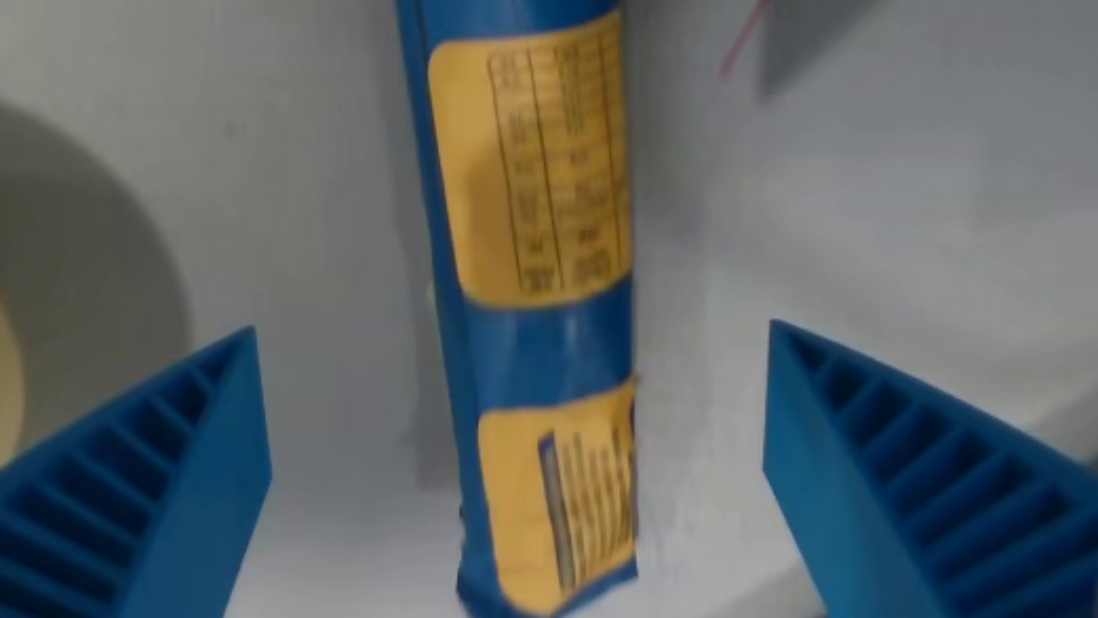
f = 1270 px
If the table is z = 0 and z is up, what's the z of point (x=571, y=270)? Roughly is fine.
It's 3 centimeters up.
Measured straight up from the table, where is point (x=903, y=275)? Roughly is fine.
Its height is 0 centimeters.
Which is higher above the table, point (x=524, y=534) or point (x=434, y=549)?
Point (x=524, y=534) is higher.
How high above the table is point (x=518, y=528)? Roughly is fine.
Its height is 3 centimeters.
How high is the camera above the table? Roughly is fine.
It's 24 centimeters up.
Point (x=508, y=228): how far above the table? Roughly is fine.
It's 3 centimeters up.
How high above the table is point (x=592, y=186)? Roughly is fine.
Its height is 3 centimeters.
